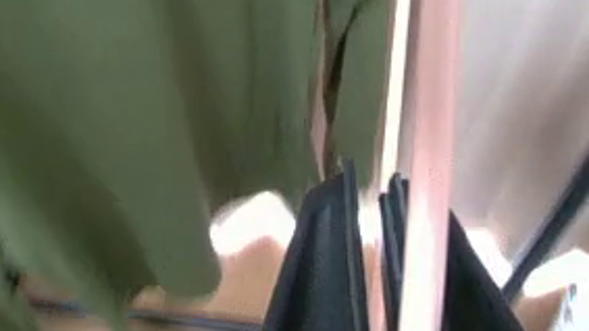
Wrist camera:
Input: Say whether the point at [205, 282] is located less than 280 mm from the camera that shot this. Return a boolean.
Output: false
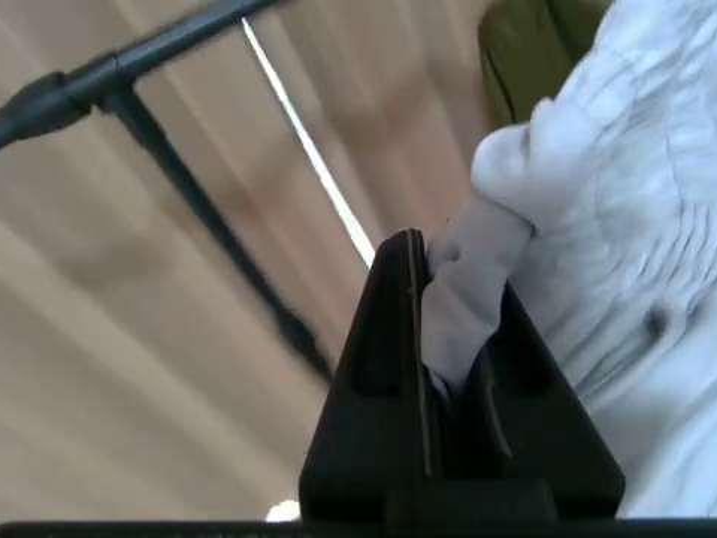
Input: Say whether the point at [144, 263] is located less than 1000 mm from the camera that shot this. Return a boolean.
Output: true
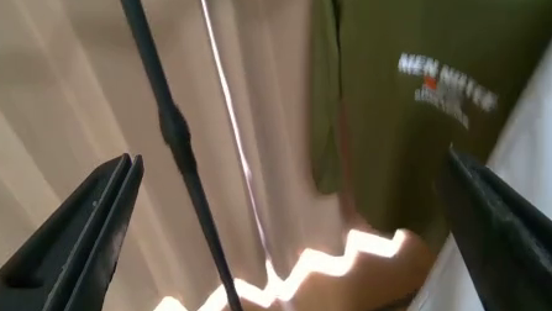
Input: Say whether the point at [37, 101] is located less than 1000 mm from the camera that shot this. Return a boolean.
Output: true
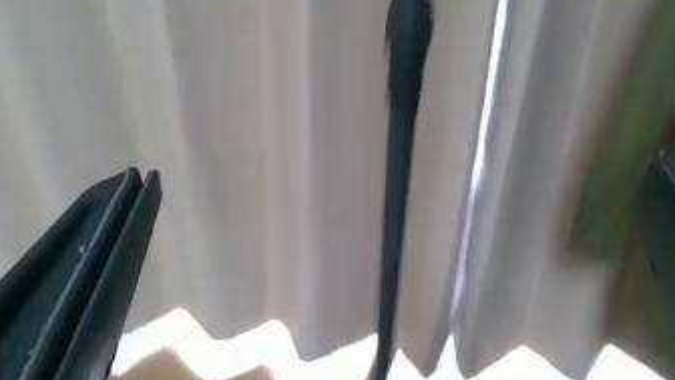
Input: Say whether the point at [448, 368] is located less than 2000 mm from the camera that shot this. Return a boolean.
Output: true
